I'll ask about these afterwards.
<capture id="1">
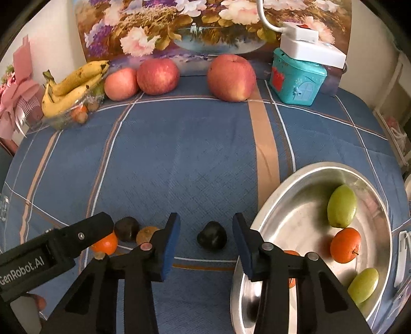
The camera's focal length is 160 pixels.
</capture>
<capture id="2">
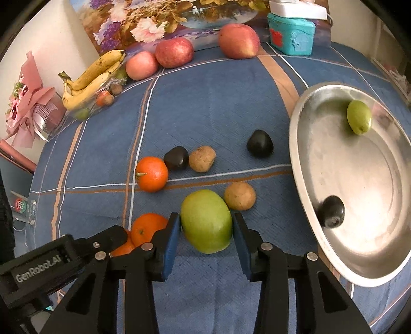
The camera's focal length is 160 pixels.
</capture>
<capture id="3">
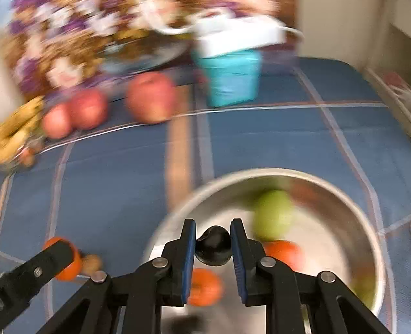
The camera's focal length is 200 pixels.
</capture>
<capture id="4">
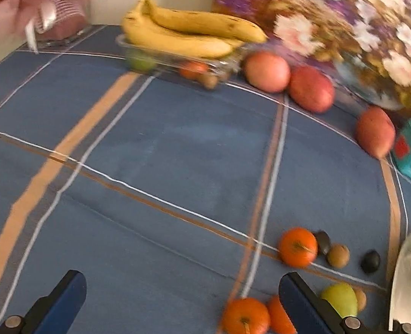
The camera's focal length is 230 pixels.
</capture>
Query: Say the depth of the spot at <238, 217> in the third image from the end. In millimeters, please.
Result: The spot at <238, 217> in the third image from the end lies at roughly 104 mm from the camera.
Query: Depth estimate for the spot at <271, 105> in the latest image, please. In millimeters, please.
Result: From where the picture was taken, the spot at <271, 105> in the latest image is about 331 mm away.
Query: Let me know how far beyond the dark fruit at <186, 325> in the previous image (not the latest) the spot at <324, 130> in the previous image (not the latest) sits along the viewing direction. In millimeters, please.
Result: The spot at <324, 130> in the previous image (not the latest) is more remote from the camera than the dark fruit at <186, 325> in the previous image (not the latest) by 114 mm.
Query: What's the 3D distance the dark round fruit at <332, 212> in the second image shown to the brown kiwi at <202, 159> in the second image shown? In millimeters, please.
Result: The real-world distance between the dark round fruit at <332, 212> in the second image shown and the brown kiwi at <202, 159> in the second image shown is approximately 125 mm.
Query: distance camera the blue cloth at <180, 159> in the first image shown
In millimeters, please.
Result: The camera's distance to the blue cloth at <180, 159> in the first image shown comes out to 178 mm.
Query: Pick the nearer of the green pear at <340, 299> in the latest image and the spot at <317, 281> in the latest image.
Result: Between the green pear at <340, 299> in the latest image and the spot at <317, 281> in the latest image, the one that comes first in depth is the green pear at <340, 299> in the latest image.
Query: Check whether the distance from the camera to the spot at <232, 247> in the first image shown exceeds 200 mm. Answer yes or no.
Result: No
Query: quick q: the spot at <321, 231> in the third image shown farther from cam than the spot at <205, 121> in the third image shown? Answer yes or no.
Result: No
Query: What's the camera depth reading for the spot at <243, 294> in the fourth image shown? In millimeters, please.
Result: Looking through the camera, the spot at <243, 294> in the fourth image shown is about 178 mm away.
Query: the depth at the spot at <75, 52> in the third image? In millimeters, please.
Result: In camera coordinates, the spot at <75, 52> in the third image has a depth of 259 mm.
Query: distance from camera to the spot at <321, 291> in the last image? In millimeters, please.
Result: Seen from the camera, the spot at <321, 291> in the last image lies at a depth of 188 mm.
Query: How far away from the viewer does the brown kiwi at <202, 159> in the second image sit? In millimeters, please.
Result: Relative to the camera, the brown kiwi at <202, 159> in the second image sits at a depth of 144 mm.
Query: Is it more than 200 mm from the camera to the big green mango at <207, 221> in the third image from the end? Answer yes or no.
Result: No
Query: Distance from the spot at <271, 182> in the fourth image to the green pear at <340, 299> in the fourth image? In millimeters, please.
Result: Measured in 3D, the distance from the green pear at <340, 299> in the fourth image to the spot at <271, 182> in the fourth image is 144 mm.
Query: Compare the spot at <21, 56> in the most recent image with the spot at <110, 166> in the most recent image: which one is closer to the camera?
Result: Measured from the camera, the closer of the spot at <21, 56> in the most recent image and the spot at <110, 166> in the most recent image is the spot at <110, 166> in the most recent image.
